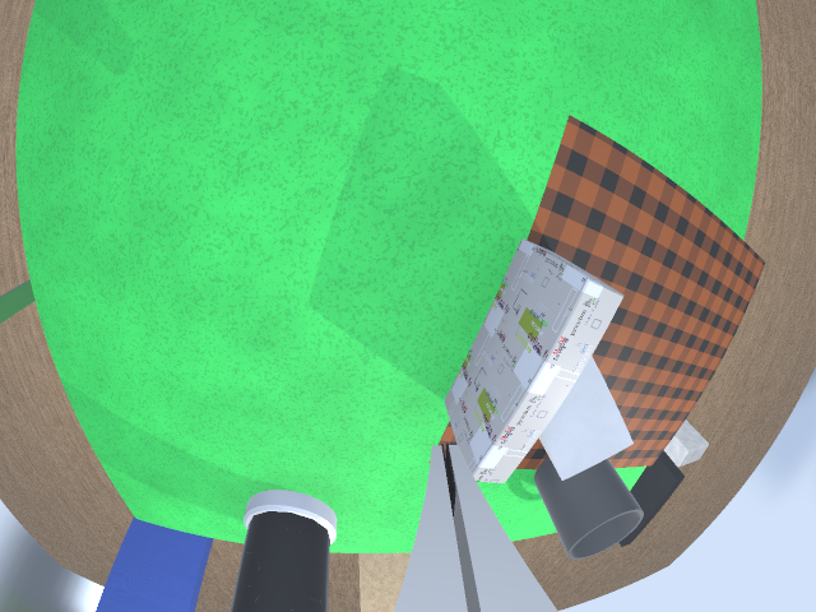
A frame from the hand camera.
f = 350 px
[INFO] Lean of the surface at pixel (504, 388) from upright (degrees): 0 degrees
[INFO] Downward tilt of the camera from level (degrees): 66 degrees
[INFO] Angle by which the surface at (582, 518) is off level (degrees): 90 degrees
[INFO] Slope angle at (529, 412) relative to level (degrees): 0 degrees
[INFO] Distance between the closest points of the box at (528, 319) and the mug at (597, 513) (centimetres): 11.0 cm
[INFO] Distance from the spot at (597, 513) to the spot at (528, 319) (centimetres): 18.1 cm
